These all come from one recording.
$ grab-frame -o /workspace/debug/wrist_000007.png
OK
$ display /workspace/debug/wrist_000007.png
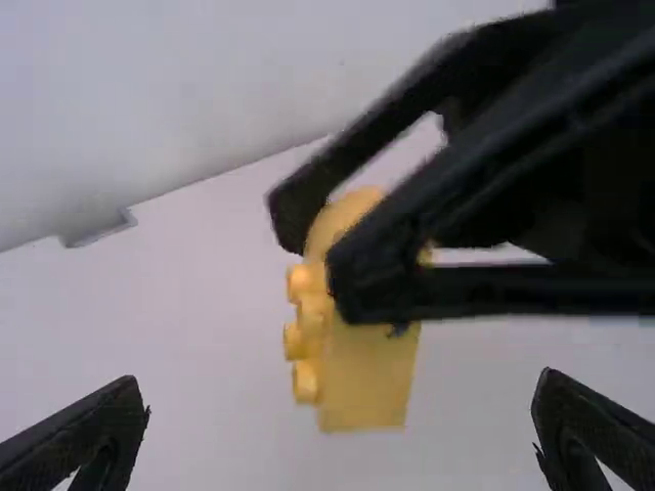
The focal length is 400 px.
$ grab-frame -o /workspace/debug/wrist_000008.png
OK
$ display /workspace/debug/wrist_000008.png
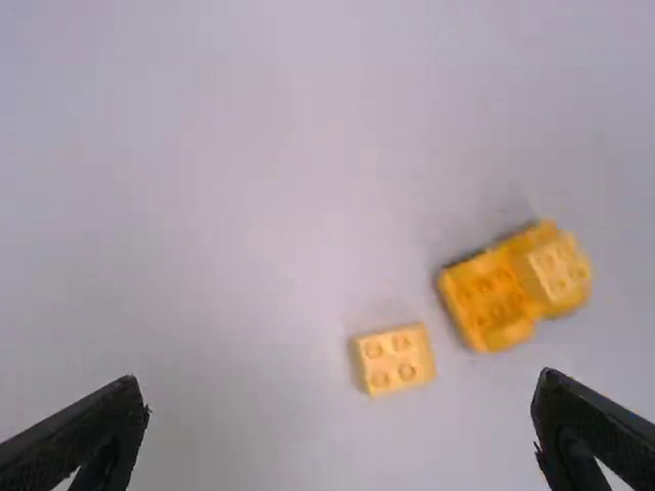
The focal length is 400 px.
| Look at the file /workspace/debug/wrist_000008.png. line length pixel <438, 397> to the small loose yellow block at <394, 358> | 47 millimetres |
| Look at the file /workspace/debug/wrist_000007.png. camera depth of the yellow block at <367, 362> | 89 millimetres |
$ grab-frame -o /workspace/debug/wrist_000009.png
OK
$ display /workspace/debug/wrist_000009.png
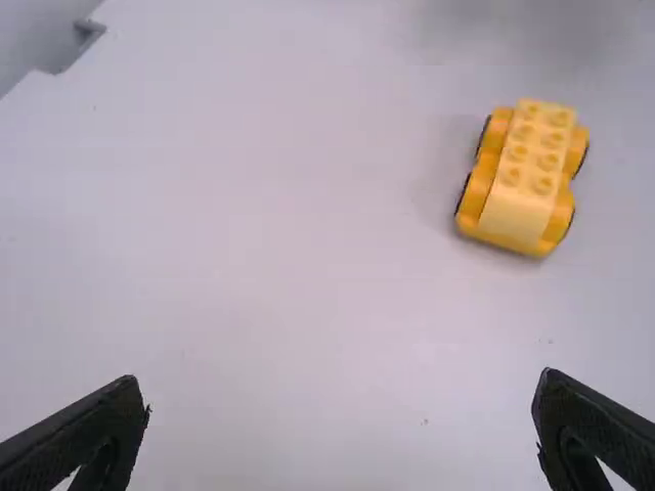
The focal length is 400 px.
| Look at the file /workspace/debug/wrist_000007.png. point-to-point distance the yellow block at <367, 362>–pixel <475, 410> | 250 millimetres |
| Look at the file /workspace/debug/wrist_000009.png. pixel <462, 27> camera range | 323 millimetres |
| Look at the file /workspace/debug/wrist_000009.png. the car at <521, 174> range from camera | 212 millimetres |
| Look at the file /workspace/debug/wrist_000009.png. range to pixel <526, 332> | 213 millimetres |
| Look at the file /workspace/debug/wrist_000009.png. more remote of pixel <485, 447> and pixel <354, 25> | pixel <354, 25> |
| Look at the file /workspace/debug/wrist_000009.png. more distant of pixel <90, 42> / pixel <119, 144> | pixel <90, 42> |
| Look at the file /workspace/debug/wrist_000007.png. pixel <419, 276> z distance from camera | 71 millimetres |
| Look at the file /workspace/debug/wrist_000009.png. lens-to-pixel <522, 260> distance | 231 millimetres |
